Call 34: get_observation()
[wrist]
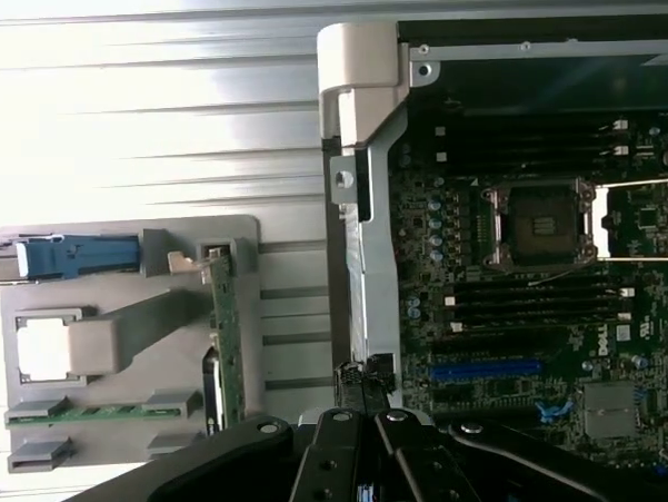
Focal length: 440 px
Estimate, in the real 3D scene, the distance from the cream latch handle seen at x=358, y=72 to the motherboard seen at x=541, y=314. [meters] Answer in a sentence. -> The cream latch handle seen at x=358, y=72 and the motherboard seen at x=541, y=314 sit about 0.263 metres from each other.
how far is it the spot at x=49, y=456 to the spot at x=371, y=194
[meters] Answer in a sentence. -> Measured point to point, the spot at x=49, y=456 and the spot at x=371, y=194 are 0.337 metres apart.
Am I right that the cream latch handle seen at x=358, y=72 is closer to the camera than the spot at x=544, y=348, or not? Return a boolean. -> true
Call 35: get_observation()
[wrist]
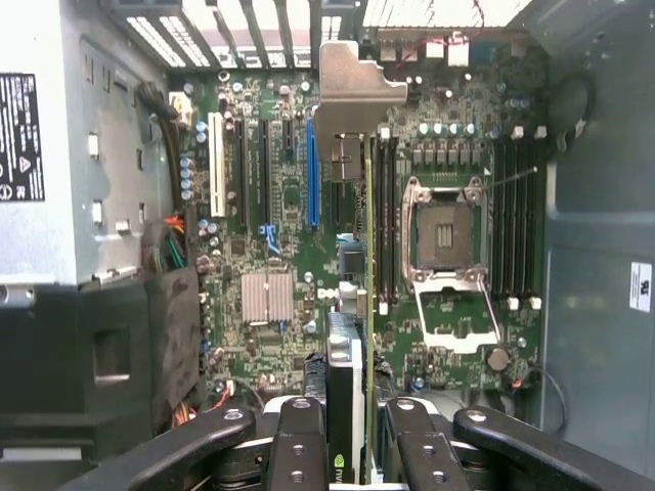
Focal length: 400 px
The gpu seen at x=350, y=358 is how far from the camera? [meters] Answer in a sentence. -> The estimated depth of the gpu seen at x=350, y=358 from the camera is 0.124 metres.
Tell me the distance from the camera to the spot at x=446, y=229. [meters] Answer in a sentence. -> The estimated depth of the spot at x=446, y=229 from the camera is 0.357 metres.
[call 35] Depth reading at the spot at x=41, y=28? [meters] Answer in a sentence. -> Seen from the camera, the spot at x=41, y=28 lies at a depth of 0.199 metres.
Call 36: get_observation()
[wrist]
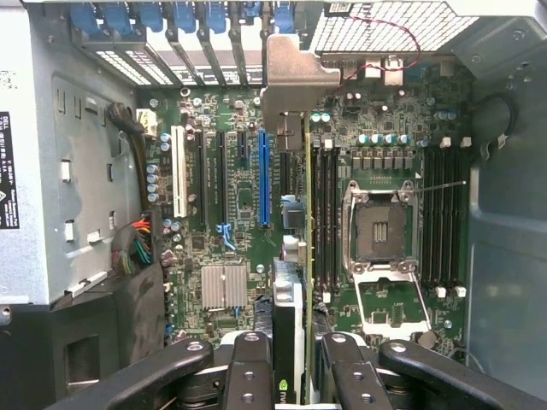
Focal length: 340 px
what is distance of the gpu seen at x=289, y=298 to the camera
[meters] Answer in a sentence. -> Measured from the camera, the gpu seen at x=289, y=298 is 0.125 metres away.
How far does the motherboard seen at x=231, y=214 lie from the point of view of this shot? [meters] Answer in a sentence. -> From the lens, the motherboard seen at x=231, y=214 is about 0.334 metres away.
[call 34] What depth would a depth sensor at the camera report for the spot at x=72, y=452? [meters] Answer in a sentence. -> The spot at x=72, y=452 has a depth from the camera of 0.374 metres.
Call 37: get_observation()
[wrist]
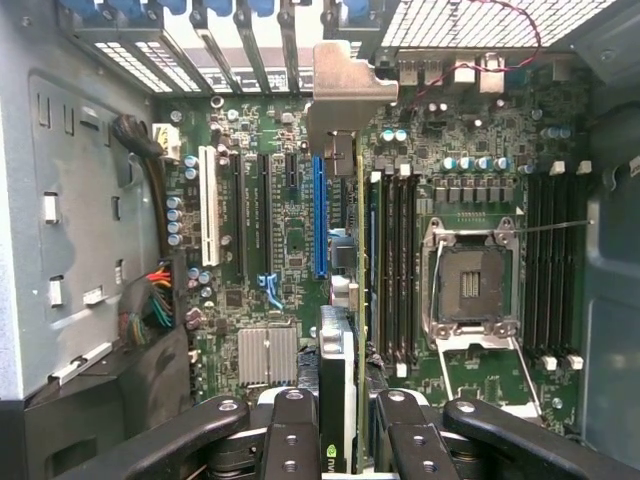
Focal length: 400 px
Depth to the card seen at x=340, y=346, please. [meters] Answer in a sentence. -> The card seen at x=340, y=346 has a depth from the camera of 0.125 metres.
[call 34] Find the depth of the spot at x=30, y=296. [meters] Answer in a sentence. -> Seen from the camera, the spot at x=30, y=296 lies at a depth of 0.368 metres.
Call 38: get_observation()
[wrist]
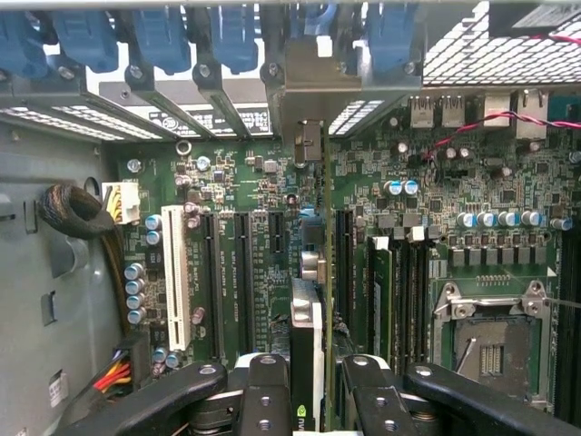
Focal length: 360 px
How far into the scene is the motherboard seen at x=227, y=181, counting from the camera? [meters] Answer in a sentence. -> Measured from the camera, the motherboard seen at x=227, y=181 is 0.217 metres away.
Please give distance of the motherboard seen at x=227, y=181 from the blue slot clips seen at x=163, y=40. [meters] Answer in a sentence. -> The motherboard seen at x=227, y=181 and the blue slot clips seen at x=163, y=40 sit about 0.127 metres from each other.
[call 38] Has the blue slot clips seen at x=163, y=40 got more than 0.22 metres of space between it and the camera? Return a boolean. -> false
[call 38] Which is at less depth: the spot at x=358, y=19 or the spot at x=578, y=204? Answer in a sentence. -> When the spot at x=358, y=19 and the spot at x=578, y=204 are compared by distance to the camera, the closer is the spot at x=358, y=19.
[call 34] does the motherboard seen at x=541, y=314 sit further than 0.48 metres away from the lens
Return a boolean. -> false
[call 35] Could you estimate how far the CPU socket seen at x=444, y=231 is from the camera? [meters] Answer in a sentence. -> As far as I can tell, the CPU socket seen at x=444, y=231 is 0.357 metres from the camera.
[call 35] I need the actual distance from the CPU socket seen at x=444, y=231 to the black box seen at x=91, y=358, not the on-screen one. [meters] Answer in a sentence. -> distance from the CPU socket seen at x=444, y=231 to the black box seen at x=91, y=358 is roughly 0.281 metres
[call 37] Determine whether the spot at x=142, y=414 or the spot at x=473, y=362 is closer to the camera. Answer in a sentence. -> In the depth comparison of the spot at x=142, y=414 and the spot at x=473, y=362, the closer one is the spot at x=142, y=414.
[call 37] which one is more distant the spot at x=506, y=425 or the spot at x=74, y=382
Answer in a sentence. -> Out of the spot at x=506, y=425 and the spot at x=74, y=382, the one further from the camera is the spot at x=74, y=382.
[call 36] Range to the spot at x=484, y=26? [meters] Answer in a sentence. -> The distance between the lens and the spot at x=484, y=26 is 0.234 metres.
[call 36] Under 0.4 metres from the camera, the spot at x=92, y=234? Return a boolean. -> true
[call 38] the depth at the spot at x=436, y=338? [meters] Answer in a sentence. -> The camera's distance to the spot at x=436, y=338 comes out to 0.227 metres.
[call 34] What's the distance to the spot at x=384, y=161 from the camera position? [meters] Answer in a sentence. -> The spot at x=384, y=161 has a depth from the camera of 0.223 metres.
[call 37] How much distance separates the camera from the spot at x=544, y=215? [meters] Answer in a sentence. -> Along the camera's viewing axis, the spot at x=544, y=215 is 0.298 metres out.
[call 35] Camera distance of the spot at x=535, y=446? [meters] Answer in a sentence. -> The picture puts the spot at x=535, y=446 at a depth of 0.086 metres.
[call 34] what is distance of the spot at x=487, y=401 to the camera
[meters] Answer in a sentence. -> From where the picture was taken, the spot at x=487, y=401 is about 0.366 metres away.
